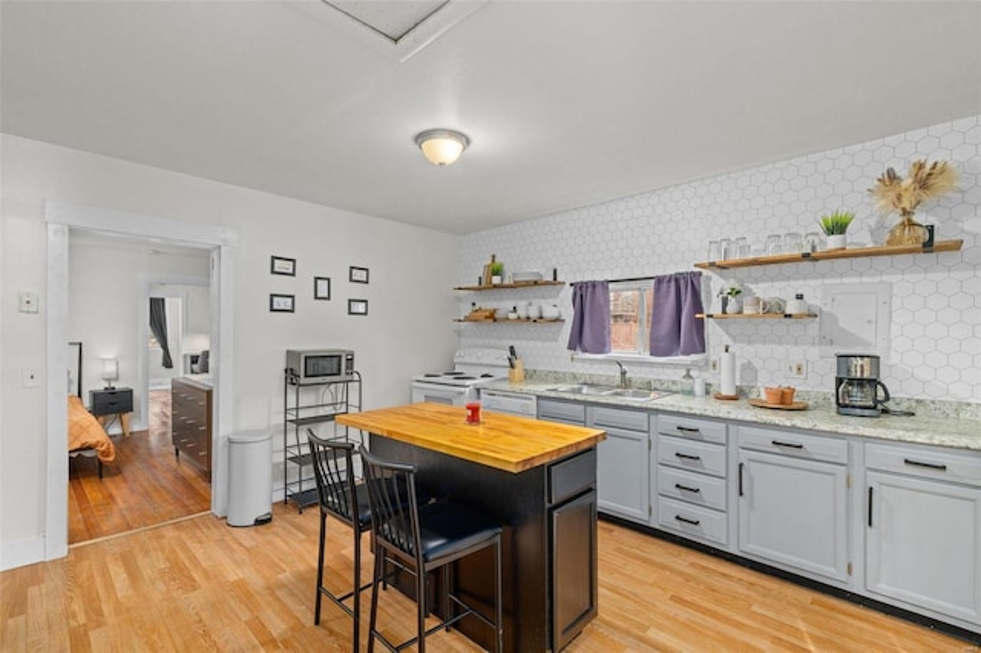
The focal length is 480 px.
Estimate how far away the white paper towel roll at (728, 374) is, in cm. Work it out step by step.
Endpoints: (726, 344), (728, 398)
Actual span: about 37.8 cm
Span in the image = sqrt((728 - 726)^2 + (398 - 344)^2) = 54 px
Distance from the camera = focal length * actual span / span in the image = 480 * 37.8 / 54 = 336.0 cm
